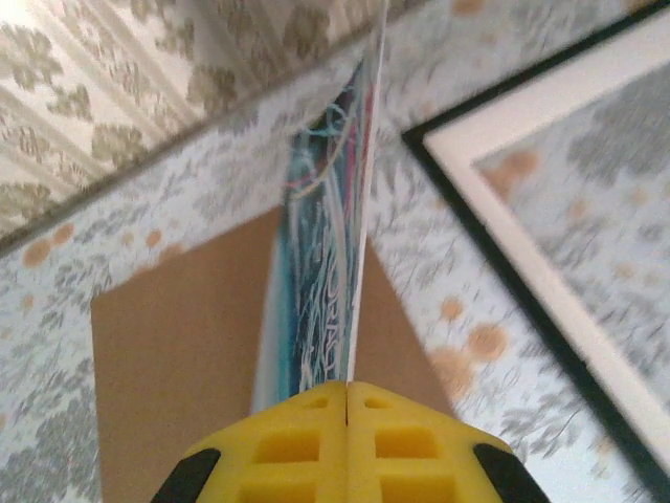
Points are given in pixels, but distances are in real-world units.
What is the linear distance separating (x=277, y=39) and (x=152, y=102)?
17.4 cm

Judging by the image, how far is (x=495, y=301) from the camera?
13.08 inches

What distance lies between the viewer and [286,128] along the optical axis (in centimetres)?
48.3

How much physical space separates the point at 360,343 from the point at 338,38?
0.412m

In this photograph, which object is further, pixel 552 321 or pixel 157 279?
pixel 157 279

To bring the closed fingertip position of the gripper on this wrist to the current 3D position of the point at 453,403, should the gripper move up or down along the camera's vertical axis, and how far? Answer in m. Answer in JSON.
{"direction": "down", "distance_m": 0.081}

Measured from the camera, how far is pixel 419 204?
0.390m

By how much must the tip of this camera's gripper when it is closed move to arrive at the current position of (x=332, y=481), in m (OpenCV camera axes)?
(-0.003, -0.003, -0.038)

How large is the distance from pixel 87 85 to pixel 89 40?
0.052 m

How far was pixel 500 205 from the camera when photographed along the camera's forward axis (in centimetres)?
36.6

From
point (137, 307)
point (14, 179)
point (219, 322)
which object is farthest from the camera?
point (14, 179)

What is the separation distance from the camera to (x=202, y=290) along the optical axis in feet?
1.357

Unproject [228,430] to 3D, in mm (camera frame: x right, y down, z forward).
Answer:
(-19, 30, 69)

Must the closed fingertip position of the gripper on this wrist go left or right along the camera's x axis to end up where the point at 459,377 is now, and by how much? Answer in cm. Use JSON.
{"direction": "right", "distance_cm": 9.1}

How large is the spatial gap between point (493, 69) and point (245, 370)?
0.400 metres

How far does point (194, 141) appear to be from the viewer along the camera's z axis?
51.7 cm

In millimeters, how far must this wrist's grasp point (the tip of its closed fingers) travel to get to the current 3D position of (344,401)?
15

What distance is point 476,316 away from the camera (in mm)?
331

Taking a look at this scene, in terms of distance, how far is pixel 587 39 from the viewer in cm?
41.7

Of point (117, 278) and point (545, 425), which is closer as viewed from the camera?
point (545, 425)

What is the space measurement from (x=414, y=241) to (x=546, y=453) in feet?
0.630

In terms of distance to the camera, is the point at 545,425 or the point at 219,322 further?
the point at 219,322

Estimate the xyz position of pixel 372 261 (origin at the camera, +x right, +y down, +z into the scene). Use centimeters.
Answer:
(3.1, 0.9, 37.6)

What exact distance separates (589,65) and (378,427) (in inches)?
18.39

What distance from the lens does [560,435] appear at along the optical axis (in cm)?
28.1

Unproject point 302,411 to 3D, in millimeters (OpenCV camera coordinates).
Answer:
(-7, 30, 76)

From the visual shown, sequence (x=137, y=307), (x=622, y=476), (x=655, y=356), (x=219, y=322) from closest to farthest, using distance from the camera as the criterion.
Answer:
(x=622, y=476) → (x=655, y=356) → (x=219, y=322) → (x=137, y=307)
